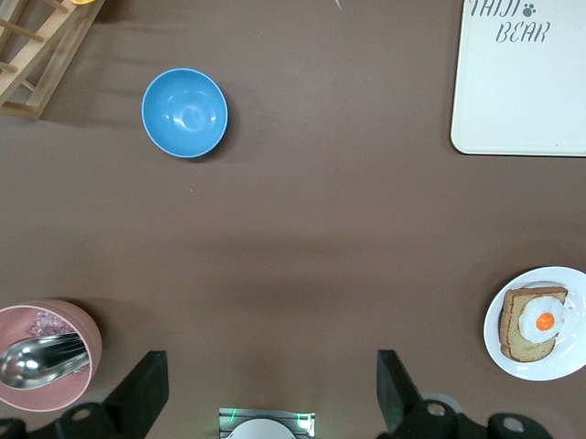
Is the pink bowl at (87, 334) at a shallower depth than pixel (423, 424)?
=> no
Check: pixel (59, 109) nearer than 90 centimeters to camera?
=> yes
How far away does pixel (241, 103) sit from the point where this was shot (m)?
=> Measured from the camera, pixel (241, 103) is 0.589 meters away.
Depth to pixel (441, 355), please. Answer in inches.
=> Looking through the camera, pixel (441, 355) is about 26.5 inches away.
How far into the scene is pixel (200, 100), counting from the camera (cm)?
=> Pixel (200, 100) appears at a camera distance of 57.2 centimeters.
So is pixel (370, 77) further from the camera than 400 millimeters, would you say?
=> yes
